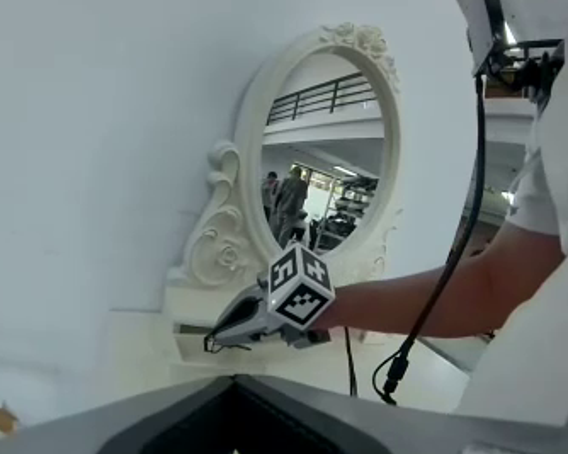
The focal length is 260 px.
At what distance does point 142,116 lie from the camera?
1.560 feet

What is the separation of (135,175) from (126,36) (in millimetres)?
313

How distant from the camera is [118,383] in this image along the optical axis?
328mm

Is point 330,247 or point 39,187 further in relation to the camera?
point 330,247

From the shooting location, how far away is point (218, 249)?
22.21 inches

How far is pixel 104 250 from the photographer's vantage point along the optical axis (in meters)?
0.488

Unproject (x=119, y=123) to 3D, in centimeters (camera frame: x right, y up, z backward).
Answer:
(-33.3, 23.2, -45.6)

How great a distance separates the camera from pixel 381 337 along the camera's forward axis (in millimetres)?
834

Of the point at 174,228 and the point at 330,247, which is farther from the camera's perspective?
the point at 330,247

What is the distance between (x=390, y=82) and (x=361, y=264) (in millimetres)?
604

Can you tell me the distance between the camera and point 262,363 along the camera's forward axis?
1.822 ft

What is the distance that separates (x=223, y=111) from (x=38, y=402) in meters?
1.004

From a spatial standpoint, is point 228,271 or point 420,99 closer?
point 228,271

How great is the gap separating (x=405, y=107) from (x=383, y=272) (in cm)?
61.4

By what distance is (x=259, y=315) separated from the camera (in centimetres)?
37.0

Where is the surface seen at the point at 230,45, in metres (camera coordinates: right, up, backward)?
(-0.105, 0.429, -0.534)

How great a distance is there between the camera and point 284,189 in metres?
0.702

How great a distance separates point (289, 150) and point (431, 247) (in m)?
0.921

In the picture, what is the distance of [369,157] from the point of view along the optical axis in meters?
0.869

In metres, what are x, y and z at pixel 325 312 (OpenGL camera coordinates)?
(0.063, -0.121, -0.362)

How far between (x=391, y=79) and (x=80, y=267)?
103.5cm
